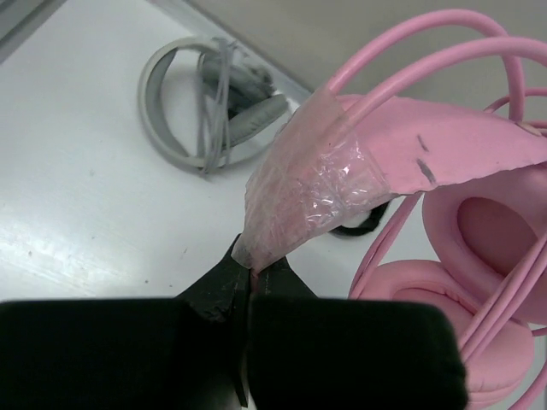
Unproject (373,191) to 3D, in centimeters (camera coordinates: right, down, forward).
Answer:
(2.9, -0.5, 9.7)

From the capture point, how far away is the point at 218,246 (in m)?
0.468

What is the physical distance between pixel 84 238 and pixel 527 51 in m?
0.434

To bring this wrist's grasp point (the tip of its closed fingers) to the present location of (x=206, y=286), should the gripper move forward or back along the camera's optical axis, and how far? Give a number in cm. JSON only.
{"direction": "back", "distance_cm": 6.2}

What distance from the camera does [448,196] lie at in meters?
0.191

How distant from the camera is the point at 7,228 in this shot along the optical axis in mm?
369

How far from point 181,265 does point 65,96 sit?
0.264 meters

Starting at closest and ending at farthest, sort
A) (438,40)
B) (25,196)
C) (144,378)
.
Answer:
(144,378) → (25,196) → (438,40)

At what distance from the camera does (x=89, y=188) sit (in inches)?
16.32

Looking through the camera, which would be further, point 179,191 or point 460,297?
point 179,191

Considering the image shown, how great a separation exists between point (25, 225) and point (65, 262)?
0.060m

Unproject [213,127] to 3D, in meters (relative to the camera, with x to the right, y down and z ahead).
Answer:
(-0.079, -0.105, 0.440)

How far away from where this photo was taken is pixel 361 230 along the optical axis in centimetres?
55.1

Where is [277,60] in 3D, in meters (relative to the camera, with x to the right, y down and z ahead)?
(0.007, -0.261, 0.589)

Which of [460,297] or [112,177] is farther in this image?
[112,177]

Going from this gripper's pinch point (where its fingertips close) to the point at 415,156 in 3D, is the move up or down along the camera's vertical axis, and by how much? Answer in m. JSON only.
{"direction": "up", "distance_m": 0.033}

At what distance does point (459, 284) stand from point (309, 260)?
0.314 m

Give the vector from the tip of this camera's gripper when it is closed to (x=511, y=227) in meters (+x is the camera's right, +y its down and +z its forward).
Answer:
(0.131, -0.006, 0.025)

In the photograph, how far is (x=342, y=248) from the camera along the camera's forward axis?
55.5cm

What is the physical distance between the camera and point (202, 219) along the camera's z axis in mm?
467

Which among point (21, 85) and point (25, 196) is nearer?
point (25, 196)

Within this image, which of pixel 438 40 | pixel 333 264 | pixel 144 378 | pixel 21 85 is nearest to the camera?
pixel 144 378

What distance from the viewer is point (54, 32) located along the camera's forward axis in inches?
17.40

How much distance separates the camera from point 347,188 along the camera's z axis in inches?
3.80

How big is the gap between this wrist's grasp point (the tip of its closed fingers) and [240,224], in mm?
342

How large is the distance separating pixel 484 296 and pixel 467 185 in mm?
75

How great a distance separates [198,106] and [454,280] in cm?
41.1
